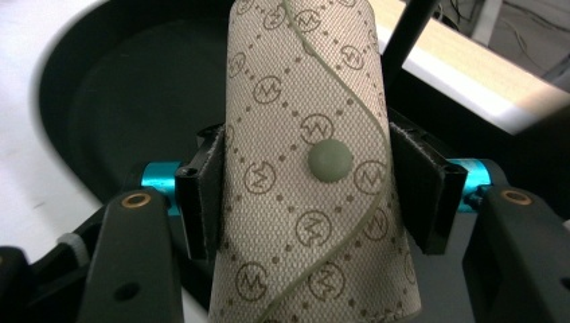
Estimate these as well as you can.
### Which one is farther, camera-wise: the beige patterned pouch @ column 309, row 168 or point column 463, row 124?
point column 463, row 124

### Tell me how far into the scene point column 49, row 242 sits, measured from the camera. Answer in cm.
12.9 centimetres

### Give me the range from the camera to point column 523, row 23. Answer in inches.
53.2 inches

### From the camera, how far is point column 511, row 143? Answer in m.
0.150 metres

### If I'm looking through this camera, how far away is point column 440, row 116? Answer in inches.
6.5 inches

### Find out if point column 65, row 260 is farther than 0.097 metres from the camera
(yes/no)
no

